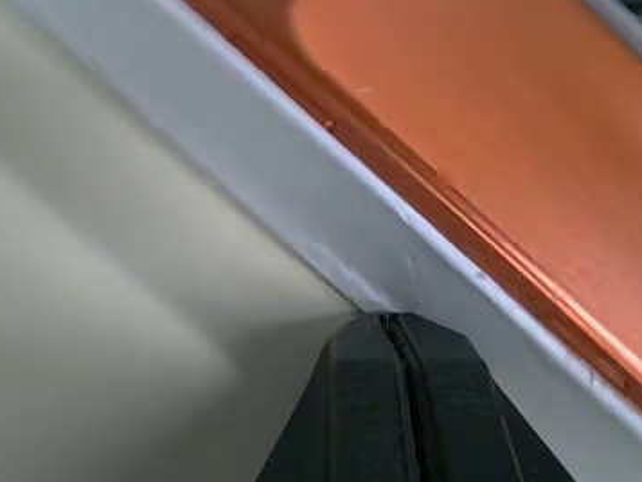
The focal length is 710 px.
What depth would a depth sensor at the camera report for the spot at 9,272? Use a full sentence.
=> The range from the camera to the spot at 9,272 is 8.8 cm.
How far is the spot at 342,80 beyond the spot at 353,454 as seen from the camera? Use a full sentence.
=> Seen from the camera, the spot at 342,80 lies further off than the spot at 353,454 by about 3.3 cm.
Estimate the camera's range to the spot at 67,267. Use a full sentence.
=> The spot at 67,267 lies at roughly 9.1 cm from the camera.
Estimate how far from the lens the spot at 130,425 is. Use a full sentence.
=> The distance between the camera and the spot at 130,425 comes out to 8.7 cm.
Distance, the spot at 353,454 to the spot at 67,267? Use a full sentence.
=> The 3D distance between the spot at 353,454 and the spot at 67,267 comes to 4.8 cm.
